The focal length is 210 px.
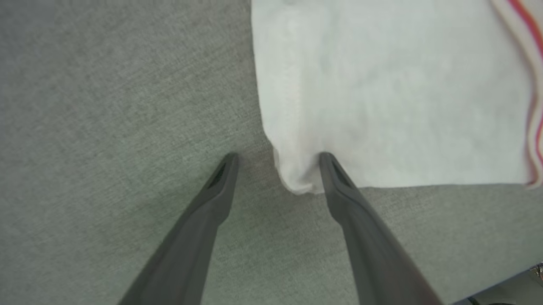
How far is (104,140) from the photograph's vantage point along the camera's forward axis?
0.092m

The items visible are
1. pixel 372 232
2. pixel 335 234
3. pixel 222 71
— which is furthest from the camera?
pixel 335 234

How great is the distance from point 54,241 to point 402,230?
192 mm

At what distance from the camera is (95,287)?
0.387ft

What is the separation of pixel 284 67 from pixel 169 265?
77mm

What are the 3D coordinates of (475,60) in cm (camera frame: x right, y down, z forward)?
(8.5, -3.6, 8.2)

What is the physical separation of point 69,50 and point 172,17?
47 millimetres

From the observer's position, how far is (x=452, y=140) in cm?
9.2

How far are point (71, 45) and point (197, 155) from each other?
68mm

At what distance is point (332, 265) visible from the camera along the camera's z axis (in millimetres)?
114

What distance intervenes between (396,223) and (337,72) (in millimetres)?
85

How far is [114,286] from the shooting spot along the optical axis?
0.117 meters

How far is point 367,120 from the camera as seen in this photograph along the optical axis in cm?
8.8

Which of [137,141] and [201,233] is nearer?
[201,233]

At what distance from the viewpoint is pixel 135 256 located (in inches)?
4.34

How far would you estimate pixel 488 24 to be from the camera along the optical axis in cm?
7.8

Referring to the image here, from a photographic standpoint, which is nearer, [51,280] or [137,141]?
[137,141]

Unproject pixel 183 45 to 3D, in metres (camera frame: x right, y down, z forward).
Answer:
(-0.034, -0.040, 0.081)

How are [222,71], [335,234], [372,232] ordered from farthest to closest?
[335,234]
[222,71]
[372,232]

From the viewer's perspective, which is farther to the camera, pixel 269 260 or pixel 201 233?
pixel 269 260

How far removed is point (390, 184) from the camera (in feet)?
0.325

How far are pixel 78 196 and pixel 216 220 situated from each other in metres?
0.080

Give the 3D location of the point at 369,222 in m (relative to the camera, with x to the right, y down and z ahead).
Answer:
(0.032, 0.025, 0.066)
